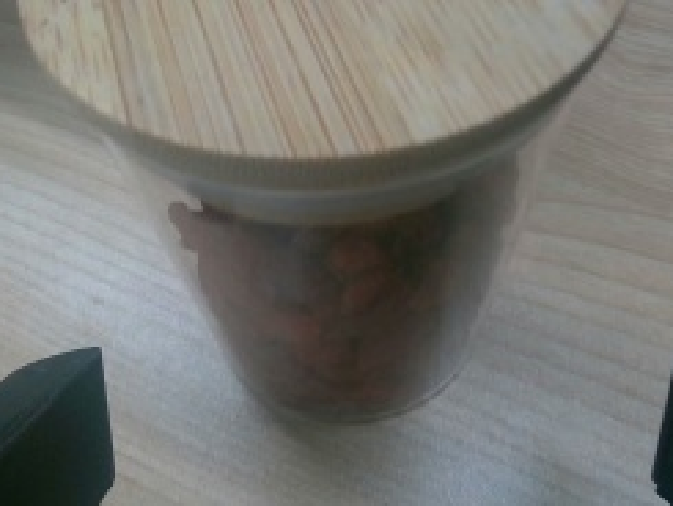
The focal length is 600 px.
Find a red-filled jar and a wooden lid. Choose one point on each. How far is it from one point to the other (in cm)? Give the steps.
Red-filled jar: pixel (331, 130), depth ≈ 5.2 cm
Wooden lid: pixel (322, 92), depth ≈ 5.4 cm
Difference across the image ≈ 0.4 cm
Depth difference = 5.4 − 5.2 = 0.2 cm
Straight-line distance = √(difference across the image² + depth difference²) = √(0.4² + 0.2²) = 0.4 cm
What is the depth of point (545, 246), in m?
0.143
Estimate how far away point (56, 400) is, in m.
0.074
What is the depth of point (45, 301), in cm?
14.5
